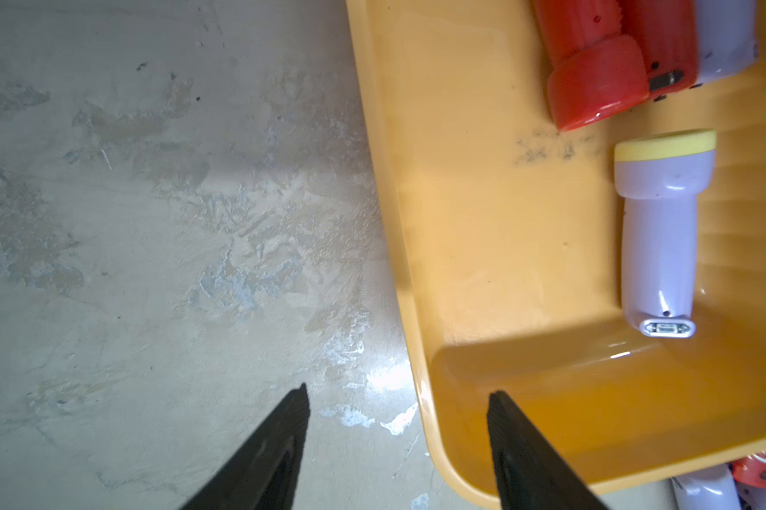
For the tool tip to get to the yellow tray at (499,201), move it 6.6cm to the right, 2.3cm up and 12.6cm forward.
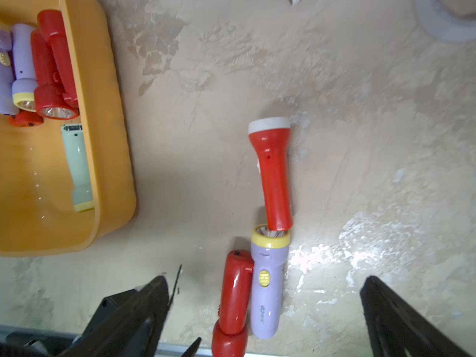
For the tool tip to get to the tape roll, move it 17.0cm to the right, 12.0cm up and 16.3cm forward.
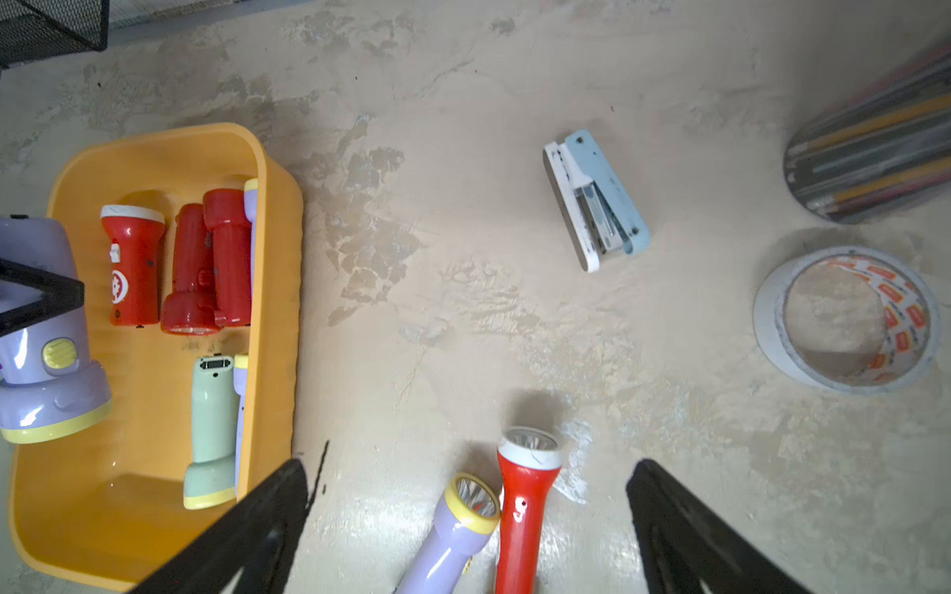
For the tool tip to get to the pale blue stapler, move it 10.4cm to the right, 1.7cm up and 19.5cm forward.
